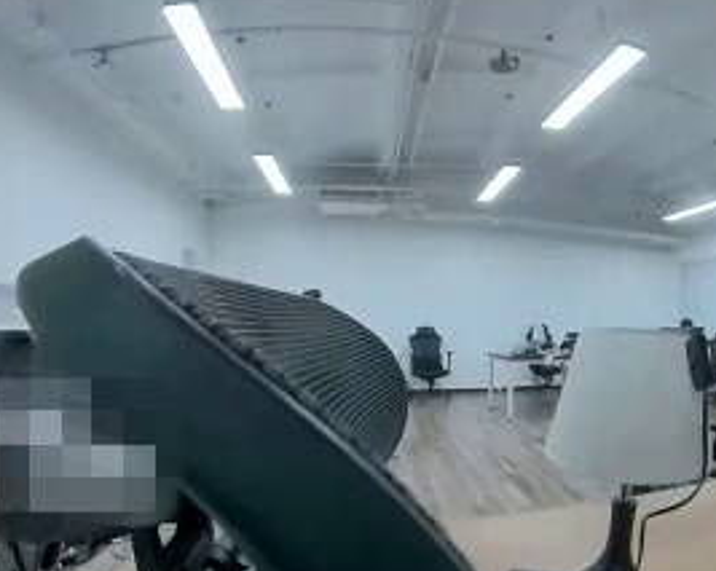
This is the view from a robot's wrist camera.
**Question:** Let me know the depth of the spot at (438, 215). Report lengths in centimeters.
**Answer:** 552.5 centimeters

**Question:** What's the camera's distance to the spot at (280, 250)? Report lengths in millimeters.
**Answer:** 5976 millimeters

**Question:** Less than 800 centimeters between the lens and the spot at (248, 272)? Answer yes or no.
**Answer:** yes

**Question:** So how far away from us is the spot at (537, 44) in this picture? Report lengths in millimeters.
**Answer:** 2996 millimeters

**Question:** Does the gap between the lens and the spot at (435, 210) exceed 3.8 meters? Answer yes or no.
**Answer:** yes

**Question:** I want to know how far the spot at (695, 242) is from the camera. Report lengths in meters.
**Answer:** 4.825 meters

